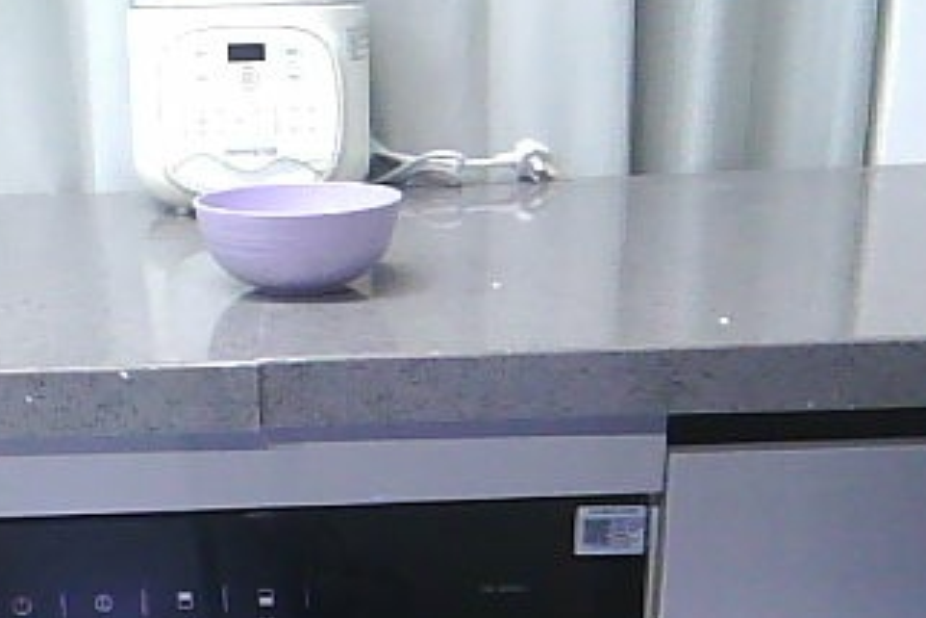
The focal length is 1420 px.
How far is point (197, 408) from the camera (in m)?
0.777
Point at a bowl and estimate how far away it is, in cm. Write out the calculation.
Location: (295, 235)
Edge pixels: (203, 238), (390, 238)
Apparent size = 390 - 203 = 187 px
True size: about 11.8 cm
Distance = focal length * true size / apparent size = 1420 * 11.8 / 187 = 89.6 cm
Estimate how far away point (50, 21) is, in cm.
133.1
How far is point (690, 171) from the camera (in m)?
1.377
